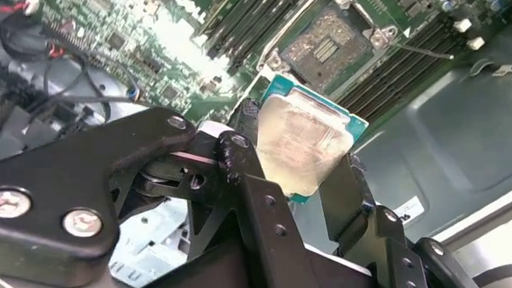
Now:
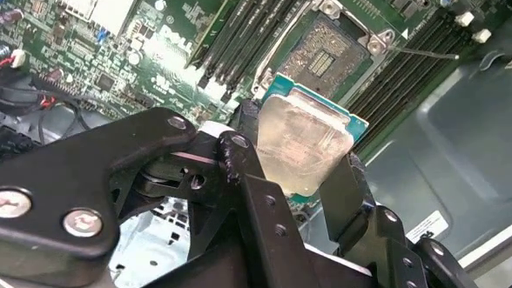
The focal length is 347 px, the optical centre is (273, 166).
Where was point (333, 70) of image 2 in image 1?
[336, 58]
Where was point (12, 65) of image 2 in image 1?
[25, 11]
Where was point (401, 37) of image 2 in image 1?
[403, 35]
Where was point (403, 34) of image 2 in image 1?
[405, 32]
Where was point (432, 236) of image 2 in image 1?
[408, 218]
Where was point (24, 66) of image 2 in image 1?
[37, 14]
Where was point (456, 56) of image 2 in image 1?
[451, 57]
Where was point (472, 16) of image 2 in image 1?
[469, 24]
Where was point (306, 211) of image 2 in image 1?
hidden
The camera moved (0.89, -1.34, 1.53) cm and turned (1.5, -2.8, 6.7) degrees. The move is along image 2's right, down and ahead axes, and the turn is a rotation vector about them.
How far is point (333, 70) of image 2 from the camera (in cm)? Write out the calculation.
Same point in image 1: (336, 58)
Lens distortion: small
Corrected for the turn = (336, 58) rotated by (-1.5, 2.8, -6.7) degrees = (340, 59)
Shift in y = 59 − 70 = -11 px
Pixels from centre = 59 − 166 = -107 px
Depth = (focal length × move down − pixels from centre × move ahead) / shift = (347 × (-1.34) − (-107) × 1.53) / (-11) = (-464.98 − (-163.71)) / (-11) = -301.27 / (-11) = 27.4 cm
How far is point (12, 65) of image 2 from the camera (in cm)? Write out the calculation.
Same point in image 1: (25, 11)
Lens distortion: small
Corrected for the turn = (25, 11) rotated by (-1.5, 2.8, -6.7) degrees = (37, 54)
Shift in x = 37 − 12 = 25 px
Pixels from centre = 37 − 273 = -236 px
Depth = (focal length × move right − pixels from centre × move ahead) / shift = (347 × 0.89 − (-236) × 1.53) / 25 = (308.83 − (-361.08)) / 25 = 669.91 / 25 = 26.8 cm
